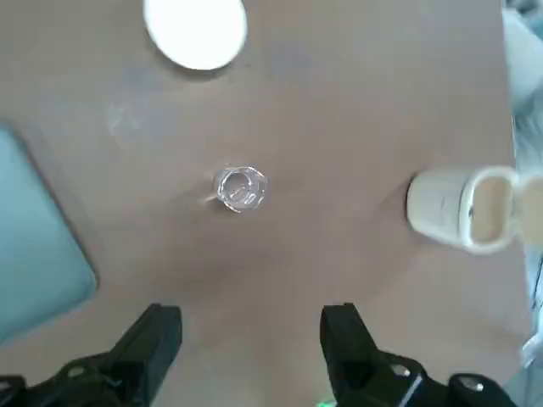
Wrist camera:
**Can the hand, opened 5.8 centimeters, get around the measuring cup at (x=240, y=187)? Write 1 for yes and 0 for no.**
0

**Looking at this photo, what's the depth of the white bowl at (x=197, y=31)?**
approximately 42 centimeters

